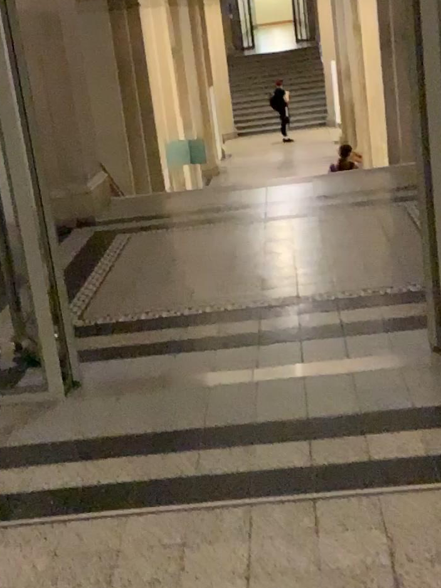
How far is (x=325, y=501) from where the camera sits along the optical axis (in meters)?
3.21

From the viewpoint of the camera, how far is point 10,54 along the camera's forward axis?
400 cm

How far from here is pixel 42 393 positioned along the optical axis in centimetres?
445

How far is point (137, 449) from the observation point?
3778 mm

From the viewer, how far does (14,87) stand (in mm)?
4034

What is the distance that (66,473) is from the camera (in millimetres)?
3653

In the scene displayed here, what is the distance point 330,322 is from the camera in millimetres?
4871

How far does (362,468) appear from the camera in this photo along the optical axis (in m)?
3.40

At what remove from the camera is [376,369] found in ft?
13.9
